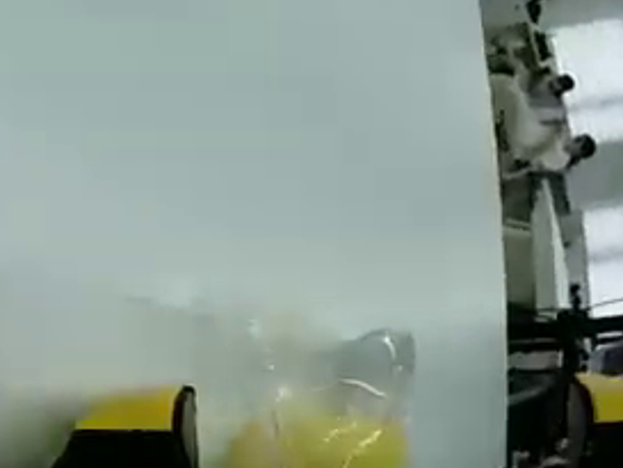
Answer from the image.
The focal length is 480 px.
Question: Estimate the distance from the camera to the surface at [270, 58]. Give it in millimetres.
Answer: 200

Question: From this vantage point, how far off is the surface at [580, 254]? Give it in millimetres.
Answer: 4082

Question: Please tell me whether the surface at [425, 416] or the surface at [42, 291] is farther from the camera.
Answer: surface at [425, 416]

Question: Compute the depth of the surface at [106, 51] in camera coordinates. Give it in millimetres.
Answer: 126

